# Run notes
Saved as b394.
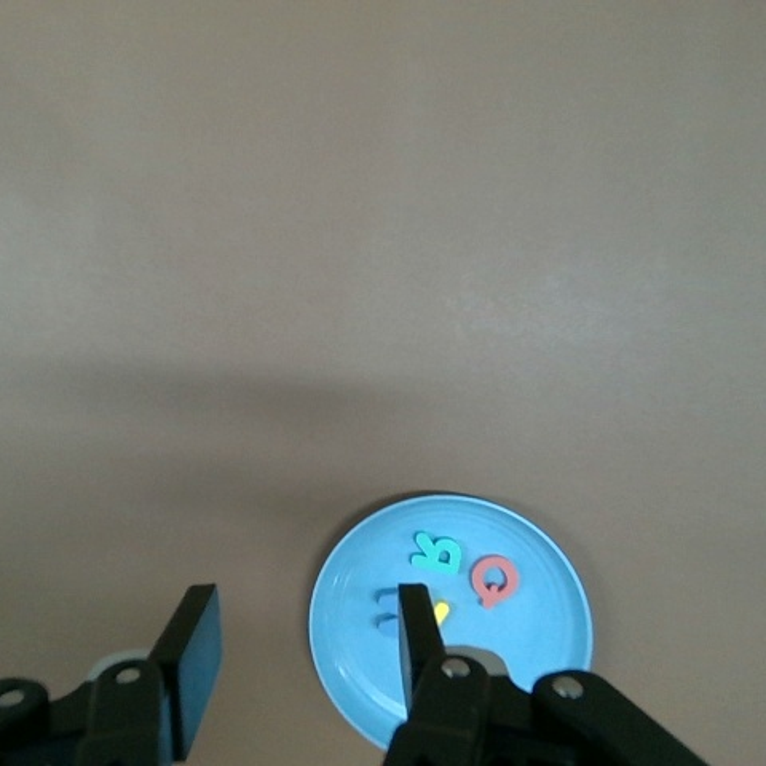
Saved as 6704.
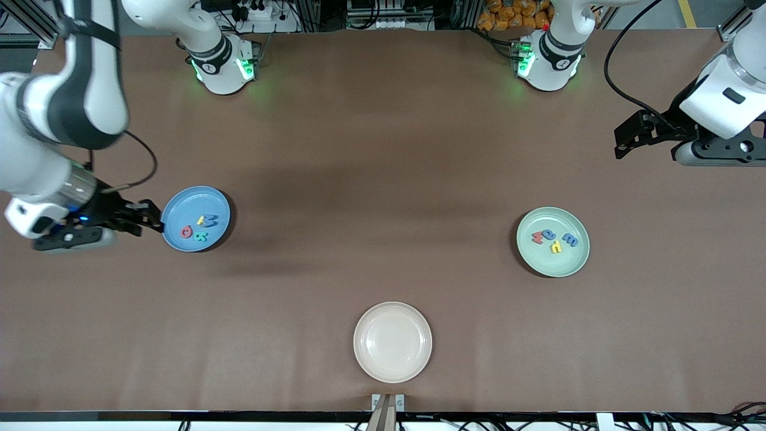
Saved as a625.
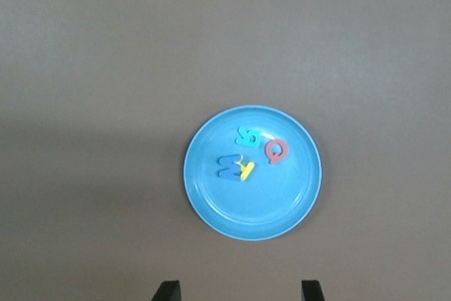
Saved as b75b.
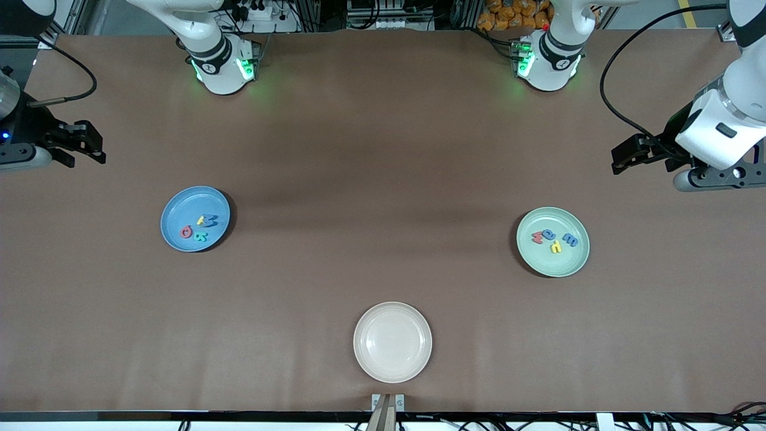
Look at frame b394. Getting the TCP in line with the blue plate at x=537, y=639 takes 0.149 m to the right and 0.154 m down.
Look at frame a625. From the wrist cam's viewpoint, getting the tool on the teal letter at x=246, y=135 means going up.
